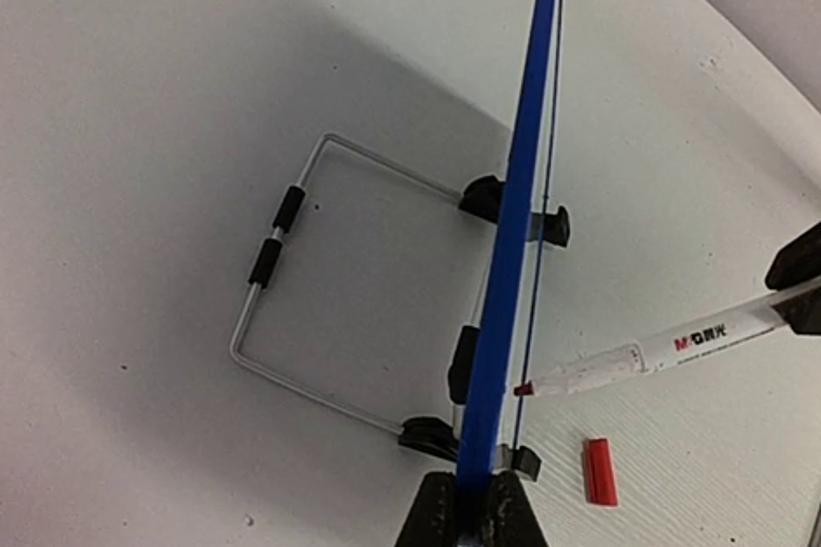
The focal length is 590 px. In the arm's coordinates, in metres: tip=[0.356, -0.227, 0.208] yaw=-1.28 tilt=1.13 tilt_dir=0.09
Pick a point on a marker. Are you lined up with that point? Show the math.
Marker: at (719, 331)
Where the gripper would land if it went straight down: (310, 533)
Gap right in the picture: about 0.074 m
Gap up in the picture: about 0.044 m
Picture right, in the arm's axes = (cos(yaw), sin(yaw)) = (cos(-1.28), sin(-1.28)) = (0.287, -0.958)
Picture up, in the arm's axes = (-sin(yaw), cos(yaw)) = (0.958, 0.287)
Move = gap right * picture right + gap up * picture up = 0.074 * (0.287, -0.958) + 0.044 * (0.958, 0.287) = (0.063, -0.058) m
New position = tip + move = (0.356, -0.227) + (0.063, -0.058) = (0.419, -0.285) m
Distance to move = sqrt(0.063^2 + (-0.058)^2) = 0.086 m
Lined up (within 0.02 m)? 0.086 >= 0.02, so no
